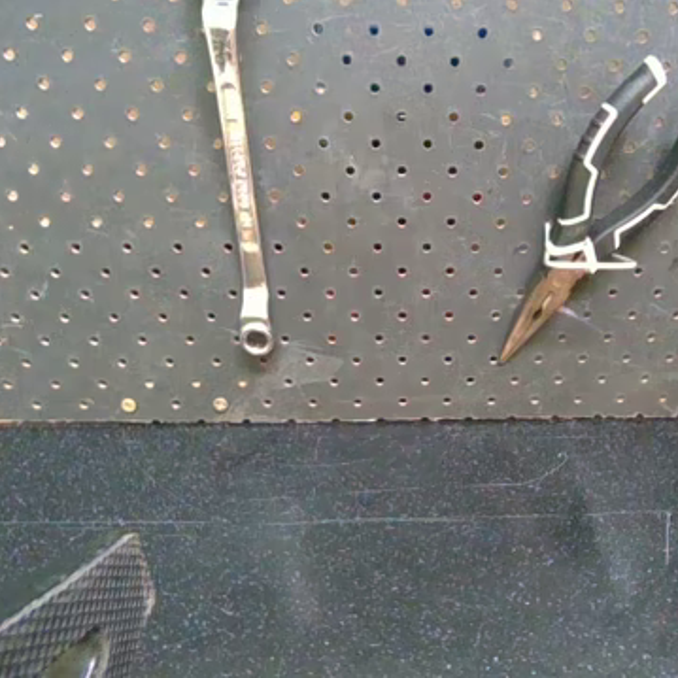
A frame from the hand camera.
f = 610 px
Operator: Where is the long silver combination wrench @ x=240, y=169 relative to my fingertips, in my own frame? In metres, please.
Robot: 0.107 left / 0.015 up / 0.228 forward
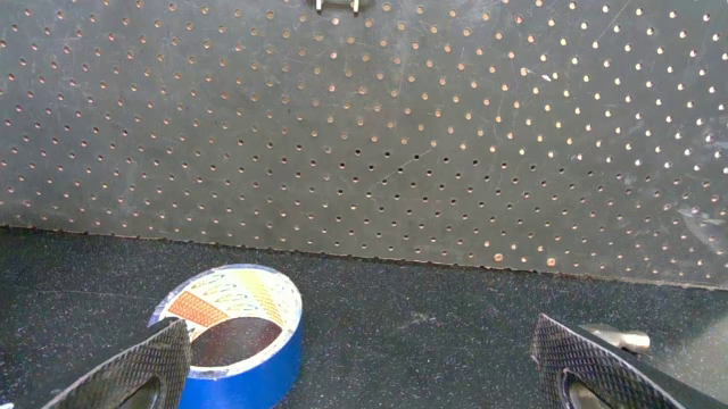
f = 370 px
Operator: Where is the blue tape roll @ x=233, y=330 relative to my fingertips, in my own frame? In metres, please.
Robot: 0.099 left / 0.139 down / 0.127 forward
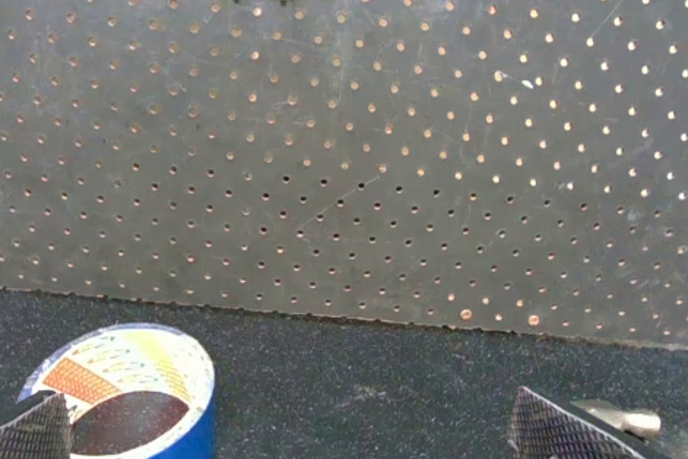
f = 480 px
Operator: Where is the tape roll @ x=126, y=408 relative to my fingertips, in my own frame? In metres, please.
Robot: 0.099 left / 0.140 down / 0.127 forward
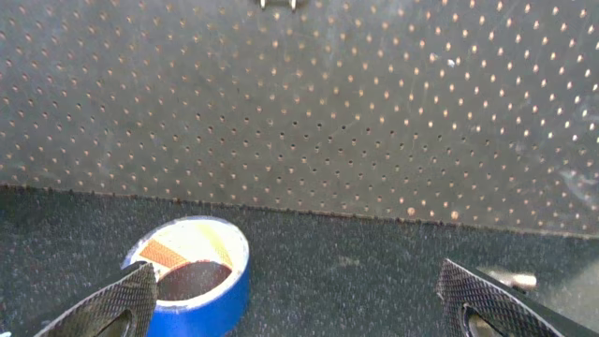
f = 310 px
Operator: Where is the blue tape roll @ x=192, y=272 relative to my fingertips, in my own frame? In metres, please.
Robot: 0.098 left / 0.138 down / 0.125 forward
